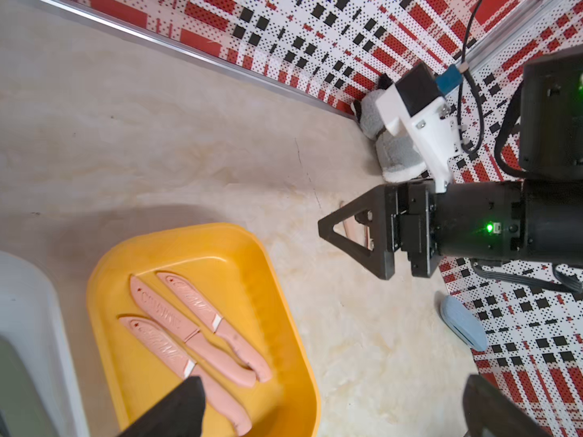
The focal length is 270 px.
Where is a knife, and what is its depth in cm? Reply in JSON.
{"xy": [177, 284], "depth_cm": 30.7}
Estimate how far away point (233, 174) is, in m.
0.409
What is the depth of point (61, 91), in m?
0.305
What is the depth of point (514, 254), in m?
0.191
